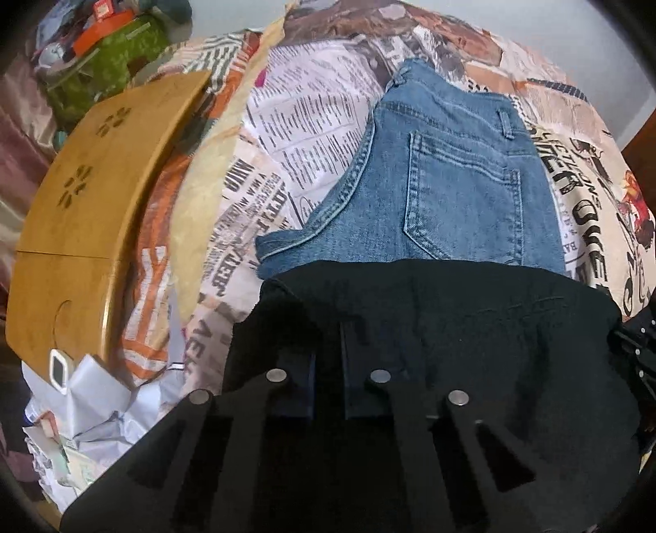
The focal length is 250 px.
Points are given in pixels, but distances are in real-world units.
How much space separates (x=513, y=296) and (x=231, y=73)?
0.585 m

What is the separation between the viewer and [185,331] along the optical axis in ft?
0.414

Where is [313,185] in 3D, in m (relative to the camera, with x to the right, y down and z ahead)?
(-0.013, -0.064, 0.199)

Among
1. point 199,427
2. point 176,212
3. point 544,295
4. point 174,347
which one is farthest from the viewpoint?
point 174,347

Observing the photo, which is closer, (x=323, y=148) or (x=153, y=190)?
(x=323, y=148)

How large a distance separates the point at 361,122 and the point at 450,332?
200 mm

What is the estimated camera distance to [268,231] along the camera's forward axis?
0.547 feet

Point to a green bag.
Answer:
(111, 62)

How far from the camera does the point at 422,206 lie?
186mm

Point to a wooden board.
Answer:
(82, 205)

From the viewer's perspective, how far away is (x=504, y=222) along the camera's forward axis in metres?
0.174

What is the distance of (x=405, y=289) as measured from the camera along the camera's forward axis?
0.135 meters

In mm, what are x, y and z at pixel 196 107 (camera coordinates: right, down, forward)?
(-207, -244, 295)

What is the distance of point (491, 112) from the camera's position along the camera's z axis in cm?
21.3

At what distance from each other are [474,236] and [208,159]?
237mm

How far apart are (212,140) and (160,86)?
0.259m

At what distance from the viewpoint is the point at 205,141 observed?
231mm

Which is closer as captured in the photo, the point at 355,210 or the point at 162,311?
the point at 355,210

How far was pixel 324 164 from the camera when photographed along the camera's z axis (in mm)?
204
